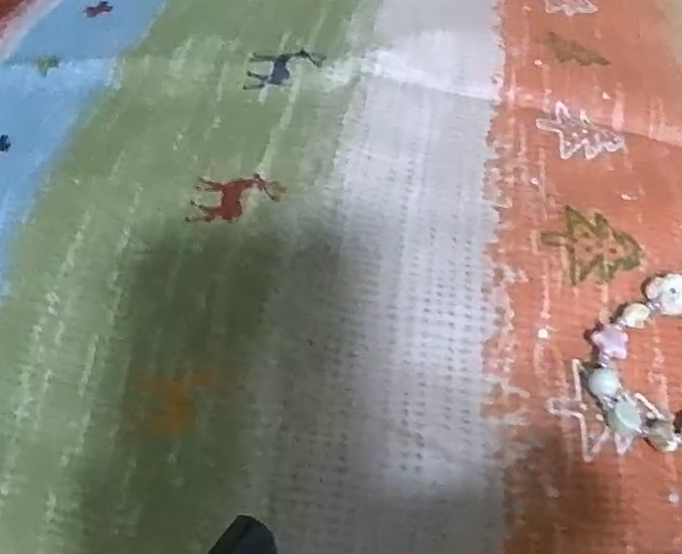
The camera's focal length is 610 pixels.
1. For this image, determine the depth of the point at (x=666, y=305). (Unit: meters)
0.209 meters
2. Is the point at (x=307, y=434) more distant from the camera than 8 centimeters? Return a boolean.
True
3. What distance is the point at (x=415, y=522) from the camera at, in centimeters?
16.7 centimeters
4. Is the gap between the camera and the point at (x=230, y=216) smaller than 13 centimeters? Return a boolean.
False
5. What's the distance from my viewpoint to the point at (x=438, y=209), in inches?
9.2 inches
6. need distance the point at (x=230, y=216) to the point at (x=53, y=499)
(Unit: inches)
4.6 inches
